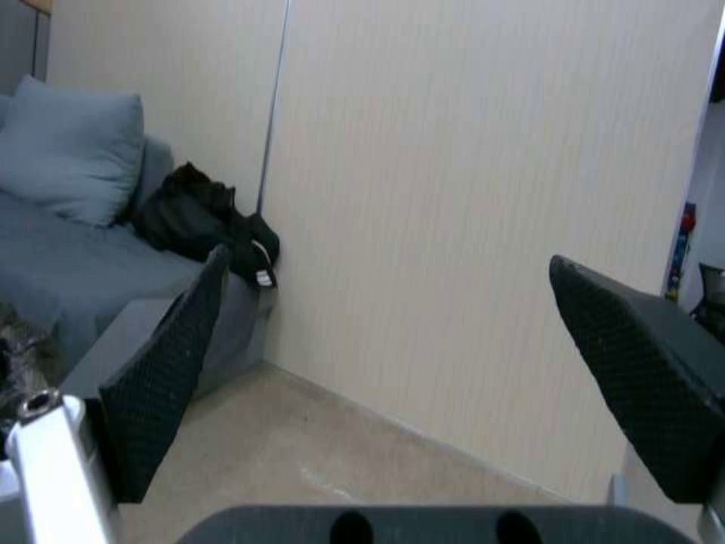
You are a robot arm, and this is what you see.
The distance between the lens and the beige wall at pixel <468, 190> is 117.1 cm.
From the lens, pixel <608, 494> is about 107.6 cm away.
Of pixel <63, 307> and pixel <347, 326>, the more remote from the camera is pixel <347, 326>.
